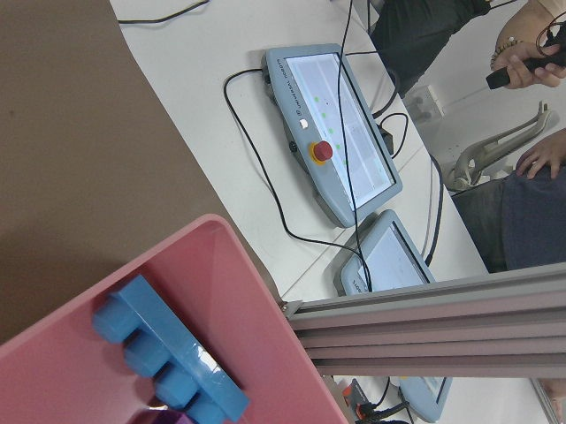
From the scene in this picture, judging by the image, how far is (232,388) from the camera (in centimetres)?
30.2

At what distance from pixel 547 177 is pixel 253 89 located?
2.527 ft

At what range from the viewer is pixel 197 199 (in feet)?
1.197

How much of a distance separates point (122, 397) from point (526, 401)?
41.53 inches

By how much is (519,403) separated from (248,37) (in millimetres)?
1000

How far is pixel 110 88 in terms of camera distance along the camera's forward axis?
0.337 m

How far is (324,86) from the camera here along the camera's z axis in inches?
27.33

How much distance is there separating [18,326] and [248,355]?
14.8 centimetres

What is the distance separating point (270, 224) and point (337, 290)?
150 mm

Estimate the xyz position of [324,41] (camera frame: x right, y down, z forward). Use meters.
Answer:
(0.078, -0.334, 0.792)

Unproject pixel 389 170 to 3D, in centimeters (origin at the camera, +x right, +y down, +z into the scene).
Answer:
(19.6, -8.1, 76.1)

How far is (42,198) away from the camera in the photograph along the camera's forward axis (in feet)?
0.911

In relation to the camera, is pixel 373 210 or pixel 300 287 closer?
pixel 300 287

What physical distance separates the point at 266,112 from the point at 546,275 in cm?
46.5

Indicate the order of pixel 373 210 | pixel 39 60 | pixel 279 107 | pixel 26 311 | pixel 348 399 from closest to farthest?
pixel 26 311, pixel 39 60, pixel 348 399, pixel 279 107, pixel 373 210

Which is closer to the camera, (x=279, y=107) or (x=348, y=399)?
(x=348, y=399)

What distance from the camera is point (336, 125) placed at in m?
0.686

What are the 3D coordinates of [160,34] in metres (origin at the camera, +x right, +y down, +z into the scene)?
(-0.157, -0.229, 0.524)

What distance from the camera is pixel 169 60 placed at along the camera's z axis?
52.2 centimetres

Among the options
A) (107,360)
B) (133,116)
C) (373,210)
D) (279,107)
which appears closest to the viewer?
(107,360)

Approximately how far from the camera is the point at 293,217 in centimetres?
60.0

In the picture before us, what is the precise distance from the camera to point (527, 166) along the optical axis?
1031mm

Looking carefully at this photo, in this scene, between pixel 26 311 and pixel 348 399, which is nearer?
pixel 26 311
